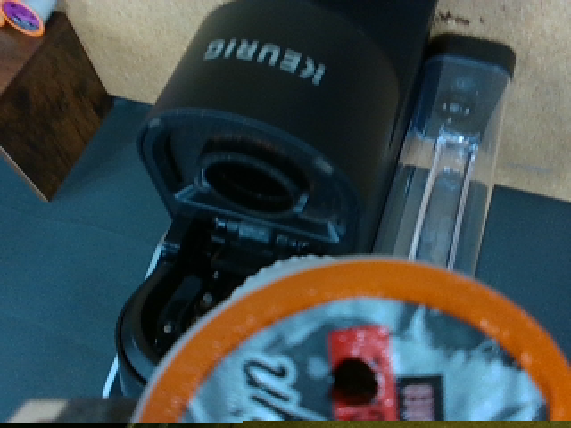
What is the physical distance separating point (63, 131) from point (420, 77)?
44.9cm

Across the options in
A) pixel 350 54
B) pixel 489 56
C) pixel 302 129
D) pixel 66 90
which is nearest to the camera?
pixel 302 129

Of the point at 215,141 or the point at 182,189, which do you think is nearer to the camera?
the point at 215,141

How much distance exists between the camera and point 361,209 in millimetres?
258

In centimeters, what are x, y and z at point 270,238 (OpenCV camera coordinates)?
(-1.4, 1.4, 31.2)

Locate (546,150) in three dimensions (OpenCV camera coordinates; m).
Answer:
(0.264, -0.065, 0.576)

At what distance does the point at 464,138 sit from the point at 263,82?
0.20 meters

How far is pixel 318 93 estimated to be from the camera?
24.1 centimetres

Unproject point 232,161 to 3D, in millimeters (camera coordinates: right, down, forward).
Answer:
(-29, -24, 258)

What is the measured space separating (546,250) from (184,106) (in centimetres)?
50.9

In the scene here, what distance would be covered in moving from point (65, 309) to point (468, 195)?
448 mm

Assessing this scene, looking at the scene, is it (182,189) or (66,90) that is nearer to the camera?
(182,189)

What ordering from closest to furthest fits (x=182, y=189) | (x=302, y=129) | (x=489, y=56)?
1. (x=302, y=129)
2. (x=182, y=189)
3. (x=489, y=56)

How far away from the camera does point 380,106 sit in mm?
269

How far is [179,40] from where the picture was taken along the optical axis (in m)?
0.61

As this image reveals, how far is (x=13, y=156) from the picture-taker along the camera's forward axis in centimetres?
61.7

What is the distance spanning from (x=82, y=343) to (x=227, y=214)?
34.7cm

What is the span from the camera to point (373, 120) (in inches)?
10.35

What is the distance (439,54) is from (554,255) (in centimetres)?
27.9

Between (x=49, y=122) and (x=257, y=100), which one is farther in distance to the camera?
(x=49, y=122)

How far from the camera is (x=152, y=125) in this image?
0.25m

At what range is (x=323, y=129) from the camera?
0.773ft

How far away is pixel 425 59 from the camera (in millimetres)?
486
